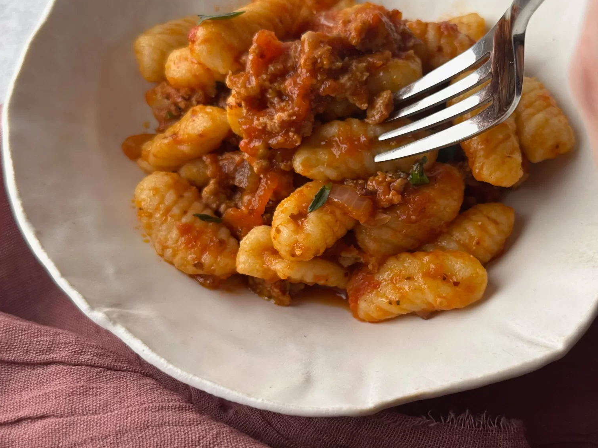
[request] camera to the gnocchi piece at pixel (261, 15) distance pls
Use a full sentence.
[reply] The gnocchi piece at pixel (261, 15) lies at roughly 466 mm from the camera.
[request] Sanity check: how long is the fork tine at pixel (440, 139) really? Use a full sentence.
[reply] The actual length of the fork tine at pixel (440, 139) is close to 46 mm.
